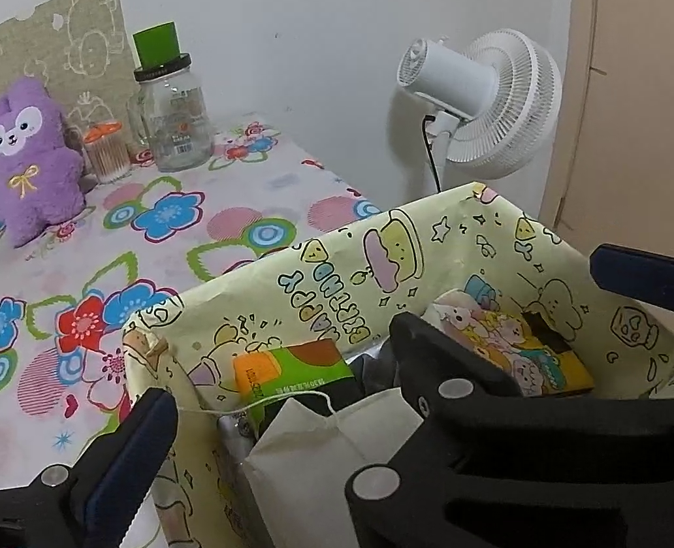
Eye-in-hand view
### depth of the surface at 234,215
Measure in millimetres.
385

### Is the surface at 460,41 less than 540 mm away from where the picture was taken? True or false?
False

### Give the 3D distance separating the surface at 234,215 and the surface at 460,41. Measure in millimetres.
679

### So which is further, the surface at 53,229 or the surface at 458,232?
surface at 53,229

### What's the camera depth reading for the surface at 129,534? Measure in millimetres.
167

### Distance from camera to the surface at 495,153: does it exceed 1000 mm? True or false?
False

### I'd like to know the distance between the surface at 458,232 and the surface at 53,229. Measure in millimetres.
469

